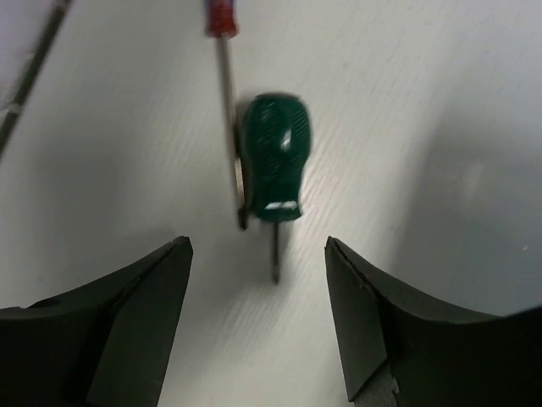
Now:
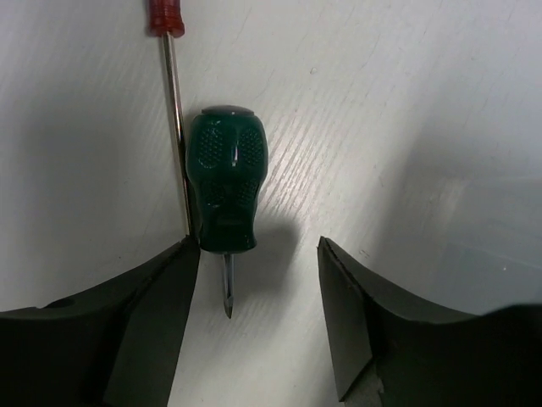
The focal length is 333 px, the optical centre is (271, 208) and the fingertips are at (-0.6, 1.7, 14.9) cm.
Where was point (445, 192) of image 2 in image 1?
[466, 172]
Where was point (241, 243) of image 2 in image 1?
[290, 212]
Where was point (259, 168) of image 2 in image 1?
[306, 143]
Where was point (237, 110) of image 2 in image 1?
[286, 95]
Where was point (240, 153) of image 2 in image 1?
[290, 131]
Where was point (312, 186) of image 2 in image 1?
[346, 167]
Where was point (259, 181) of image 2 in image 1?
[305, 157]
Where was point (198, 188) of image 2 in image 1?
[253, 162]
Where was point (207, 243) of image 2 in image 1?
[260, 212]
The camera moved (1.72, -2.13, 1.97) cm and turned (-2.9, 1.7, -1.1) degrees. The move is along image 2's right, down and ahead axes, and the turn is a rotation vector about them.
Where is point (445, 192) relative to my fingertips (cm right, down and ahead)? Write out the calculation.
Same point in image 1: (466, 172)
Lens distortion: small
Without the rotation = (466, 172) rotated by (2.9, -1.7, 1.1) degrees = (455, 159)
Parallax in y = 159 - 192 = -33 px
Pixels from centre = 159 - 208 = -49 px
Depth = (focal length * move down - pixels from centre * move ahead) / parallax = (333 * (-2.13) - (-49) * 1.97) / (-33) = (-709.29 - (-96.53)) / (-33) = -612.76 / (-33) = 18.6 cm
Right of the camera = (x - centre x) * depth / focal length = (445 - 271) * 18.6 / 333 = 9.7 cm
Down from the camera = (y - centre y) * depth / focal length = (192 - 208) * 18.6 / 333 = -0.9 cm
From the fingertips = (right, down, depth) - fingertips = (9.7, -0.9, 18.6) - (-0.6, 1.7, 14.9) = (10.3, -2.6, 3.7) cm
Between the fingers? no
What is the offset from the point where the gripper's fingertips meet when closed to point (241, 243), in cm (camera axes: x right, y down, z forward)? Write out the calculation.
Same point in image 1: (290, 212)
Lens distortion: small
Without the rotation = (290, 212) rotated by (2.9, -1.7, 1.1) degrees = (280, 195)
Parallax in y = 195 - 243 = -48 px
Pixels from centre = 195 - 208 = -13 px
Depth = (focal length * move down - pixels from centre * move ahead) / parallax = (333 * (-2.13) - (-13) * 1.97) / (-48) = (-709.29 - (-25.61)) / (-48) = -683.68 / (-48) = 14.2 cm
Right of the camera = (x - centre x) * depth / focal length = (241 - 271) * 14.2 / 333 = -1.3 cm
Down from the camera = (y - centre y) * depth / focal length = (243 - 208) * 14.2 / 333 = 1.5 cm
From the fingertips = (right, down, depth) - fingertips = (-1.3, 1.5, 14.2) - (-0.6, 1.7, 14.9) = (-0.7, -0.2, -0.7) cm
Between the fingers? yes
